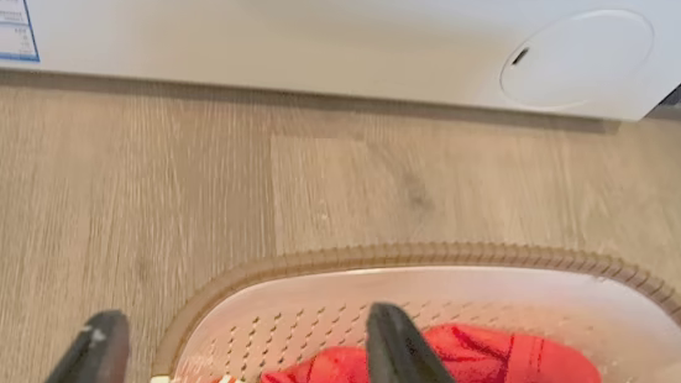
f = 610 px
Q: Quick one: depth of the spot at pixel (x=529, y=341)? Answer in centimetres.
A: 36.4 centimetres
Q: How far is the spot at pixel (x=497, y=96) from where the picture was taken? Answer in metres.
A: 0.542 metres
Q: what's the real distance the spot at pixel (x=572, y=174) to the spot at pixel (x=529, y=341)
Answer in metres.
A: 0.259 metres
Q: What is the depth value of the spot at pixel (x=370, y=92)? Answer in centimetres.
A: 51.9 centimetres
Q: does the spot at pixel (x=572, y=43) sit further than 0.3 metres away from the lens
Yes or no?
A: Yes
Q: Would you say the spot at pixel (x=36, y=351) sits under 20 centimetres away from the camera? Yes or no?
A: No
